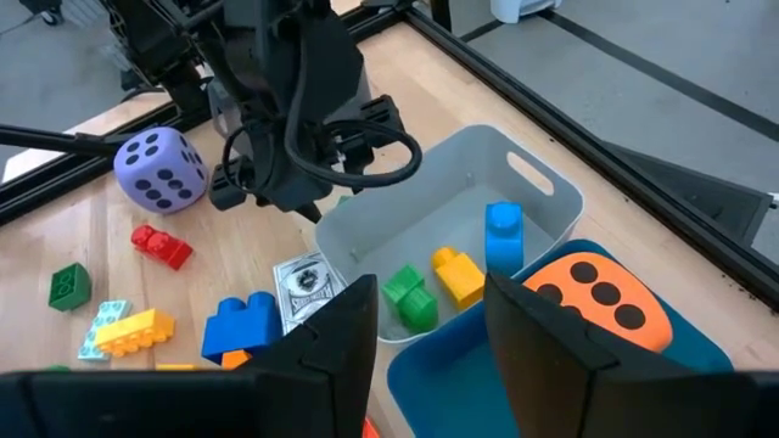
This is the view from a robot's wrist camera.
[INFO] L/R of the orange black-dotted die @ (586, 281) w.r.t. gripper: right
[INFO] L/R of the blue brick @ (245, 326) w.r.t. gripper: left
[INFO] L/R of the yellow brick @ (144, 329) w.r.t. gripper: left
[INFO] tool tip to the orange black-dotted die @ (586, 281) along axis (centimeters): 13.5
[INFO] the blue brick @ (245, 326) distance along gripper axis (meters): 0.206
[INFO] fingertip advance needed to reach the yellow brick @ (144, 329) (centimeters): 22.6
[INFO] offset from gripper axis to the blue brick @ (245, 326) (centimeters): 14.5 left, 16.1 down
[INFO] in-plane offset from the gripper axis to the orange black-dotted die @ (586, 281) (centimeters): 11.9 right, 7.4 down
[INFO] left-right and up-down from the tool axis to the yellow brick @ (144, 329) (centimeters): 25.5 left, 17.9 down
